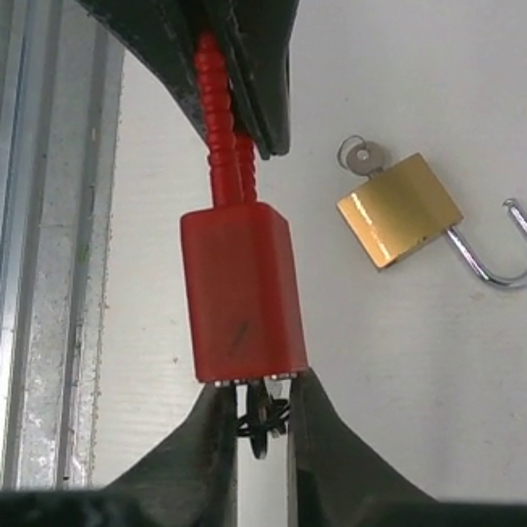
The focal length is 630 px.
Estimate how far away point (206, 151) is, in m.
0.335
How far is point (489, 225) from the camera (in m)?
0.309
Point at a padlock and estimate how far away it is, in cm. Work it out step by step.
Pixel: (404, 206)
Edges: (358, 237), (440, 183)
Size in pixels = √((440 − 358)² + (237 − 183)²) = 98 px
True size ≈ 4.7 cm
Distance from the camera = focal length × true size ÷ size in pixels = 630 × 4.7 ÷ 98 = 30.2 cm
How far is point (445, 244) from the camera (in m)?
0.310
